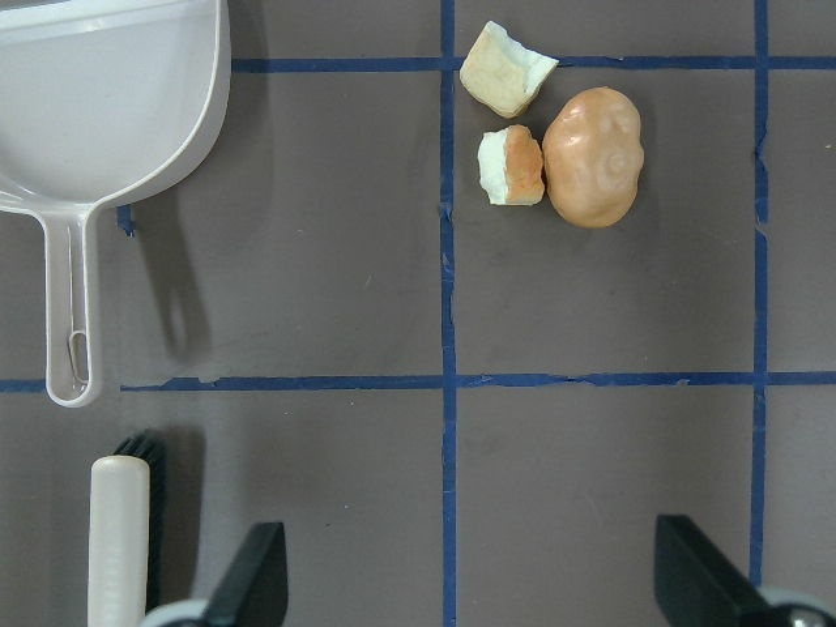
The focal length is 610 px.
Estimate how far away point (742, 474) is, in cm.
46.6
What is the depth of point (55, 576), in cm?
46.8
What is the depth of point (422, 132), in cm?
45.6
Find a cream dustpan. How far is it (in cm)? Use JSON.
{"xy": [114, 85], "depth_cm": 45.2}
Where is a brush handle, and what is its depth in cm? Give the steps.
Position in the image: (120, 477)
Opposite edges: (89, 540), (148, 542)
Span in the image = sqrt((148 - 89)^2 + (542 - 540)^2) = 59 px
Real span: about 3.9 cm
Distance = focal length * real span / span in the image = 610 * 3.9 / 59 = 40.3 cm
